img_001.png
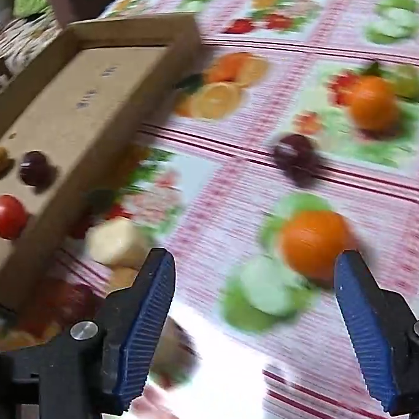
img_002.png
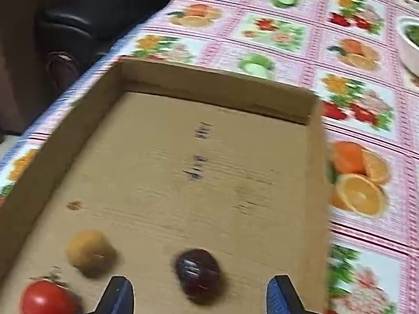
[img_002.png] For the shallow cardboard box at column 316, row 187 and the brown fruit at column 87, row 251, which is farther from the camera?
The shallow cardboard box
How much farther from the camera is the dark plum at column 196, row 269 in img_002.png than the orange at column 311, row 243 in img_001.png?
2.6 cm
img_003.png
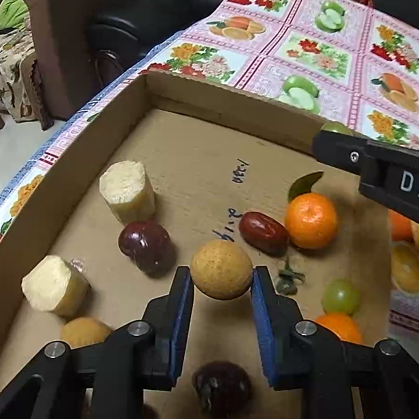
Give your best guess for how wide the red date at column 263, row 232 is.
2.1 cm
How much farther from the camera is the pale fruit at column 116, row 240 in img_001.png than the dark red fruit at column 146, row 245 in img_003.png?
5.4 cm
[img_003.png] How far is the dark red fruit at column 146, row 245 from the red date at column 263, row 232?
6.6 cm
